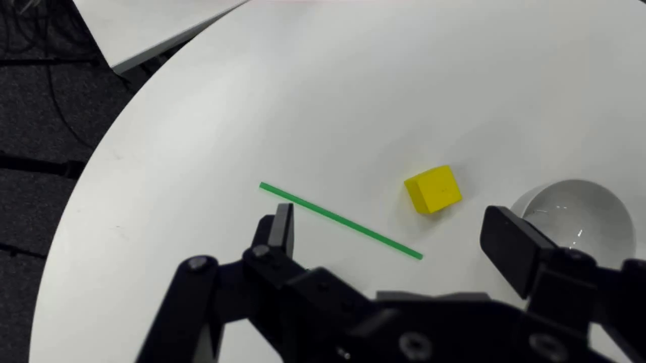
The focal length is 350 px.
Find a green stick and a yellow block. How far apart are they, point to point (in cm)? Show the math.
Green stick: at (270, 188), depth ≈ 48.3 cm
Yellow block: at (431, 187), depth ≈ 44.9 cm
Difference across the image ≈ 21.4 cm
Depth difference = 48.3 − 44.9 = 3.4 cm
Distance = √(difference across the image² + depth difference²) = √(21.4² + 3.4²) = 21.7 cm
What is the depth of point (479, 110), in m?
0.51
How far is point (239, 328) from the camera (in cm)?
47.3
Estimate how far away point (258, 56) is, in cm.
49.6
